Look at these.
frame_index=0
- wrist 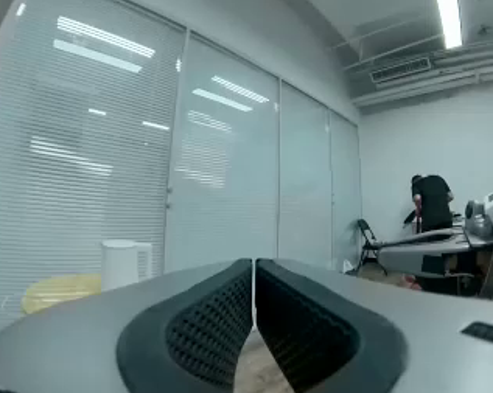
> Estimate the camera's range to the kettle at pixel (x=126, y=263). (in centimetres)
88 cm.
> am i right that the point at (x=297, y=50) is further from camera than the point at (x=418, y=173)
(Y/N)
N.
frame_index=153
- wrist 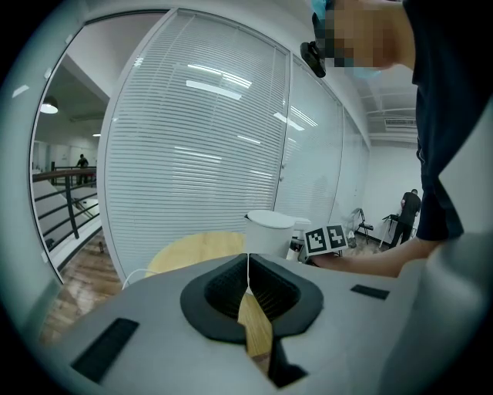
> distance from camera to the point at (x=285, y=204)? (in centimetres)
95 cm.
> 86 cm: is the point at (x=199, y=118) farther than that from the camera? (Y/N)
N.
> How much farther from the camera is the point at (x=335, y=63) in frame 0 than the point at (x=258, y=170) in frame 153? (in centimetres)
262 cm.
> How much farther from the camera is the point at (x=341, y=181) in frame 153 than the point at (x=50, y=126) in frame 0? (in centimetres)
46 cm.
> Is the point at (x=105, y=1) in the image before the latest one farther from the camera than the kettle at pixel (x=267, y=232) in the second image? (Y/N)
Y.
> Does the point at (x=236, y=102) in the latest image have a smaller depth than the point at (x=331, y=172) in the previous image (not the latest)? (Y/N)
Y.
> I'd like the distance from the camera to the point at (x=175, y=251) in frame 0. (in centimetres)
158 cm.
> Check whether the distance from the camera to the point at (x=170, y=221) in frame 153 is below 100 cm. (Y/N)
Y.
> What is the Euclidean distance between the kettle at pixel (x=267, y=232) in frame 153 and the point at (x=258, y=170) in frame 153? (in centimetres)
59 cm.
